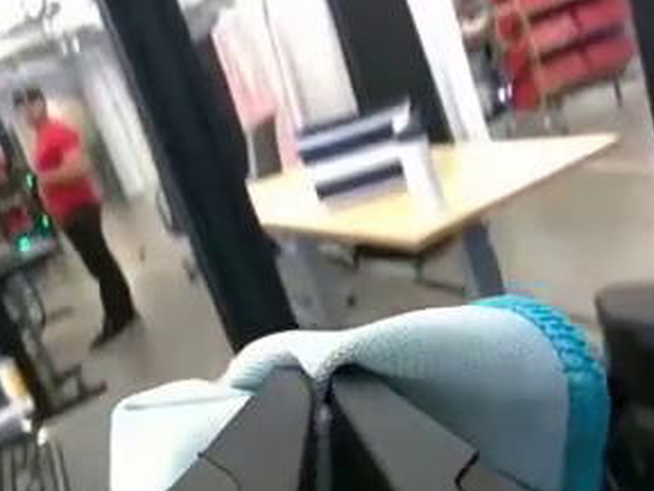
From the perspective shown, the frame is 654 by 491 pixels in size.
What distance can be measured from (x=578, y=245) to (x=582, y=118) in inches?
33.63

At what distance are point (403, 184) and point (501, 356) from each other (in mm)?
2382

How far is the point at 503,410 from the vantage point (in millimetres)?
105

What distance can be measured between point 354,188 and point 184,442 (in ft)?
7.877

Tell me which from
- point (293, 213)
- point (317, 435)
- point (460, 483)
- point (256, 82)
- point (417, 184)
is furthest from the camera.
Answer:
point (256, 82)

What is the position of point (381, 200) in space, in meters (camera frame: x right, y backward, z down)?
(0.171, -2.464, -0.148)

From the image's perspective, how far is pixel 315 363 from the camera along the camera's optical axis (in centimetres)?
10.2

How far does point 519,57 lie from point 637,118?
2.381ft

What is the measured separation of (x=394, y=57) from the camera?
3.617m

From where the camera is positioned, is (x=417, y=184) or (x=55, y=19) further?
(x=55, y=19)

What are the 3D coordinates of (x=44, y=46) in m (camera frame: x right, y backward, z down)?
(-1.659, -4.166, -1.166)

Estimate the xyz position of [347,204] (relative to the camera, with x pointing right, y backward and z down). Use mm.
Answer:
(61, -2528, -137)

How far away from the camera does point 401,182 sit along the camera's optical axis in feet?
8.093

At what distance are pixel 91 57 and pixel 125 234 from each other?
111.2 centimetres

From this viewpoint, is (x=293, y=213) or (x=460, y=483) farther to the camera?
(x=293, y=213)

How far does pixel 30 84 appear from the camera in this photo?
4168 millimetres

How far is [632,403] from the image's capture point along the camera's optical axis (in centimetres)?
54.1

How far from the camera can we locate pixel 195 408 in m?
0.099

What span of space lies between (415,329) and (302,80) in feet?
12.203

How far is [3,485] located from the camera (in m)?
1.010

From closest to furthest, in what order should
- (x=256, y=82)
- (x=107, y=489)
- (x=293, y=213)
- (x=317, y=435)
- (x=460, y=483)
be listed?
(x=460, y=483) → (x=317, y=435) → (x=107, y=489) → (x=293, y=213) → (x=256, y=82)

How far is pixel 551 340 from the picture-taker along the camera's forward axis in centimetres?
11.1

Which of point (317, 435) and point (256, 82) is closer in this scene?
point (317, 435)
